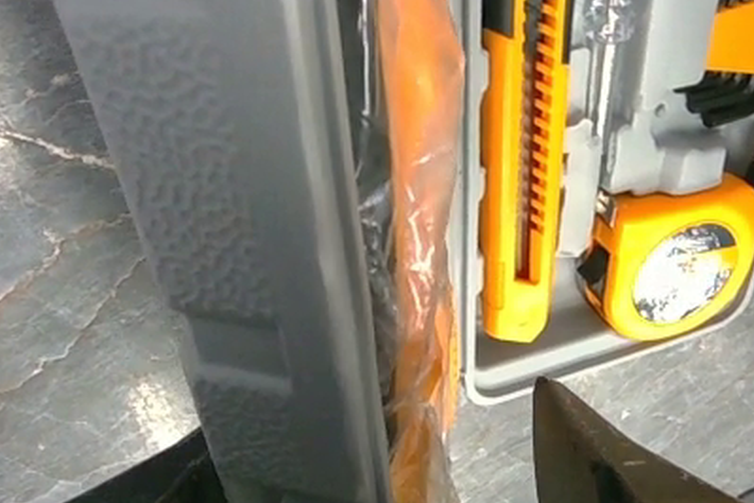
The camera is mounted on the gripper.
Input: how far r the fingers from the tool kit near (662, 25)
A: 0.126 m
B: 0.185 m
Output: A
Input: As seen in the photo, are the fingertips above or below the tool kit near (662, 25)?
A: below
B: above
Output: A
